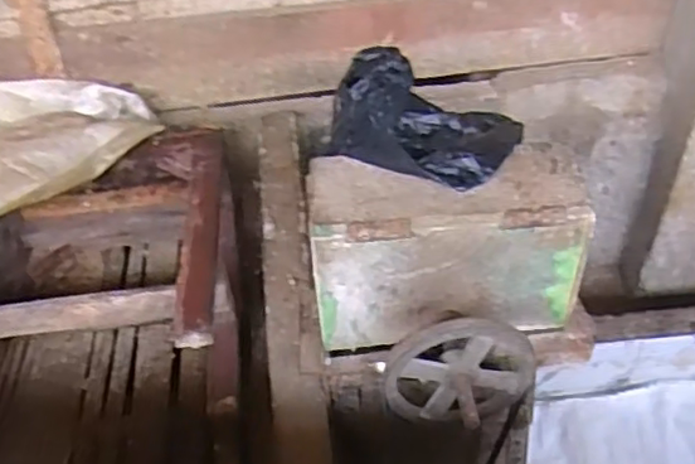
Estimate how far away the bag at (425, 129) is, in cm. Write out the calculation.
Endpoints: (335, 94), (520, 142)
Physical size ≈ 24.5 cm
Apparent size = √((520 − 335)² + (142 − 94)²) = 191 px
Focal length ≈ 770 px
Distance = focal length × physical size / apparent size = 770 × 24.5 / 191 = 98.8 cm
